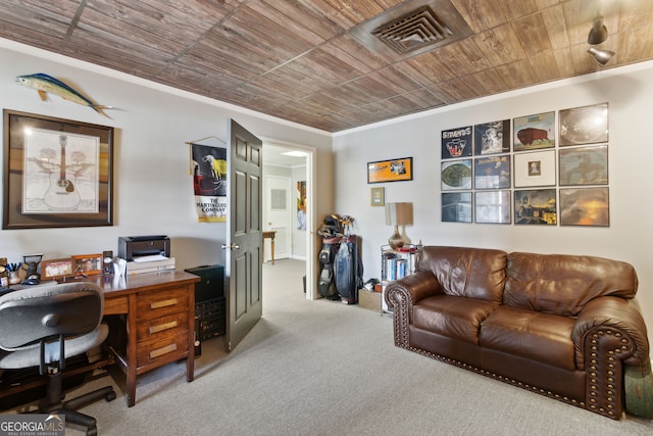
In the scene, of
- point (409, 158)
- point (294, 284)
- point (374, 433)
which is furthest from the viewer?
point (294, 284)

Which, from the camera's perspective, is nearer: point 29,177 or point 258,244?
point 29,177

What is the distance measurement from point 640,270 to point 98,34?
4.51 meters

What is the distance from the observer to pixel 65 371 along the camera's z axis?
218cm

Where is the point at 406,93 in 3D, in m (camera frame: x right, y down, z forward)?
(0.83, -1.29, 3.16)

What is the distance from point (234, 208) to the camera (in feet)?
9.21

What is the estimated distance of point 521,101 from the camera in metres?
3.06

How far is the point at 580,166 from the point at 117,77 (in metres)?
4.17

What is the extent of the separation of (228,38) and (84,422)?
255cm

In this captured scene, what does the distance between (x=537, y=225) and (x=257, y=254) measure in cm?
295

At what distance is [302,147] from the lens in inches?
167

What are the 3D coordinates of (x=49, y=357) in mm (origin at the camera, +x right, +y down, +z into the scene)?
(-1539, 777, 1688)

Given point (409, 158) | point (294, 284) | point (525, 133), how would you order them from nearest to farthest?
point (525, 133) → point (409, 158) → point (294, 284)

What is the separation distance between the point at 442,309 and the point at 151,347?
89.3 inches

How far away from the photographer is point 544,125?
2930mm

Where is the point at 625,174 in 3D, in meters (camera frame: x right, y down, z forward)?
(2.53, -0.37, 2.57)

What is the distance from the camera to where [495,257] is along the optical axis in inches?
116

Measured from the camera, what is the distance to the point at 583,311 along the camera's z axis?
217 cm

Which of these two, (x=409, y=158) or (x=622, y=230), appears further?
(x=409, y=158)

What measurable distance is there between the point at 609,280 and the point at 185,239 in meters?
3.70

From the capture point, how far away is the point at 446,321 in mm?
2529

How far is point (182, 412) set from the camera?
6.43 ft

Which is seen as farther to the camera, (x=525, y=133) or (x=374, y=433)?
(x=525, y=133)
